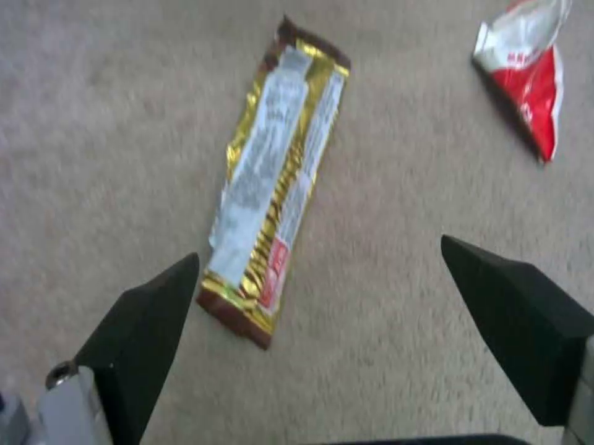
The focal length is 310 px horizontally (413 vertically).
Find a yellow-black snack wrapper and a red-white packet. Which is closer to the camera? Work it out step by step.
Yellow-black snack wrapper: pixel (278, 185), depth: about 20.6 cm
Red-white packet: pixel (532, 93), depth: about 30.3 cm
Compare the depths: 20.6 < 30.3
Answer: yellow-black snack wrapper
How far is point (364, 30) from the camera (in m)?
0.311
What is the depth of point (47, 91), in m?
0.206
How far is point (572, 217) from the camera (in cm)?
29.6
